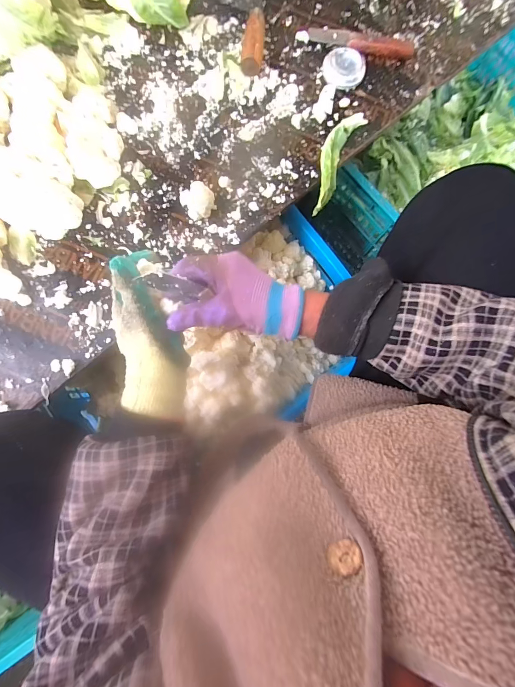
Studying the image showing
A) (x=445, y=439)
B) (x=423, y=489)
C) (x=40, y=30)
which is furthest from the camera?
(x=40, y=30)

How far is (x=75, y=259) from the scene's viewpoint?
0.464 m

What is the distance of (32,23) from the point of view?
1.406ft

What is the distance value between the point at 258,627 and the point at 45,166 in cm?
51.9

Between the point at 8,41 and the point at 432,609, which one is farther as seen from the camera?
the point at 8,41

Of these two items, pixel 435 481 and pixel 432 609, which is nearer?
pixel 432 609

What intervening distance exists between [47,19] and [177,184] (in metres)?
0.272

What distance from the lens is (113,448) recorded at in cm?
28.8

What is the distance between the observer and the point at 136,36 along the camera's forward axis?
20.30 inches

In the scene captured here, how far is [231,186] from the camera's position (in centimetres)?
48.5

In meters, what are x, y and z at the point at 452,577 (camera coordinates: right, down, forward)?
(0.088, 0.106, 0.149)

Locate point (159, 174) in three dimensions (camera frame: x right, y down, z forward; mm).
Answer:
(-146, -251, 487)

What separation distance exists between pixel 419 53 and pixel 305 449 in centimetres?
68.4

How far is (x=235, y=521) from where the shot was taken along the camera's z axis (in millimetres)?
207

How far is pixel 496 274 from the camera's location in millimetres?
349

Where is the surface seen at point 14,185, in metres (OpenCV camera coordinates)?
(-0.313, -0.204, 0.424)

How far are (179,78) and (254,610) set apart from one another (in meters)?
0.659

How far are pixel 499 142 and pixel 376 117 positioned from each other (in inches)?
18.78

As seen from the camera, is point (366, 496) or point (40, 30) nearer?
point (366, 496)

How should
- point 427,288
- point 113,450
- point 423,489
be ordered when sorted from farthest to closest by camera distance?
point 427,288
point 113,450
point 423,489

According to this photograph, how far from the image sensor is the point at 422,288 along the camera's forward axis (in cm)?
32.0

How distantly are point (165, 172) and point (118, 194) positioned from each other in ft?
0.250

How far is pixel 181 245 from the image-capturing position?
472 mm
